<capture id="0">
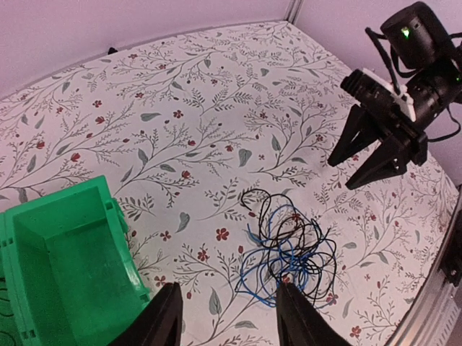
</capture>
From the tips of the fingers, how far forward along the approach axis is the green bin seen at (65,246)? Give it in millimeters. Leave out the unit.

115

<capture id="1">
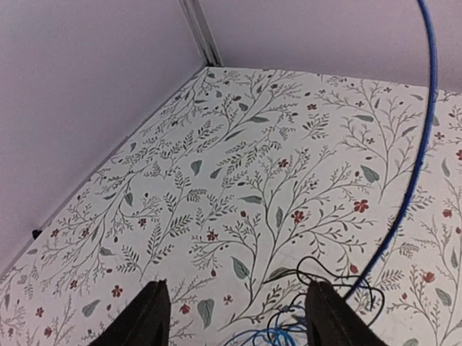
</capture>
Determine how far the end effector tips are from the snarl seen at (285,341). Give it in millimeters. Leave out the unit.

206

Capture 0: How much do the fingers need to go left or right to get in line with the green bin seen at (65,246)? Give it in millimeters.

197 left

